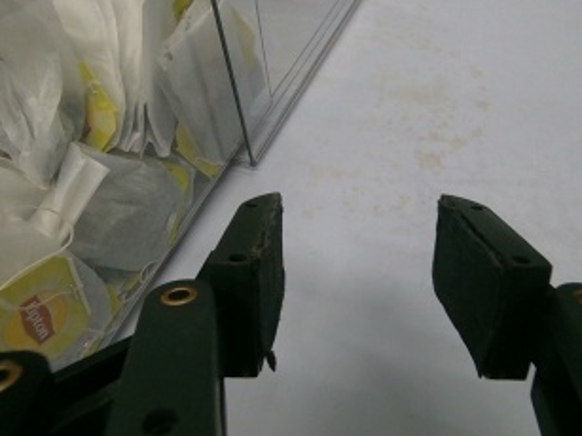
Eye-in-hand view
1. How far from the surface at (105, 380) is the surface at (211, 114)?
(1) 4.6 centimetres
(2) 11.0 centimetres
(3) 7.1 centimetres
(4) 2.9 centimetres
2
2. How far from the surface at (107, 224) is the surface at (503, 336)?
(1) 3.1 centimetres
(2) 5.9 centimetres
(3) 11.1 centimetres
3
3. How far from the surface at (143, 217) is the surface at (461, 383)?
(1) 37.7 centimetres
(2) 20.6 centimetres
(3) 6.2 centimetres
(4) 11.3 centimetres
4
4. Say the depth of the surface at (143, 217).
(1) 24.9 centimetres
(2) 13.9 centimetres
2
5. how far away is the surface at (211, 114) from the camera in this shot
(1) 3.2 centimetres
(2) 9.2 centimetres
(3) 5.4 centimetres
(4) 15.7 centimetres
4
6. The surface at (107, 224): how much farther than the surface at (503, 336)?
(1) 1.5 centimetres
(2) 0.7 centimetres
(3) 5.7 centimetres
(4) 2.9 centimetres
3
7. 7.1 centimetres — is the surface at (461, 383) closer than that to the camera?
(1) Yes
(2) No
2
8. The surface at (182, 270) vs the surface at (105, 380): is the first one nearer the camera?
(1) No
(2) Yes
1
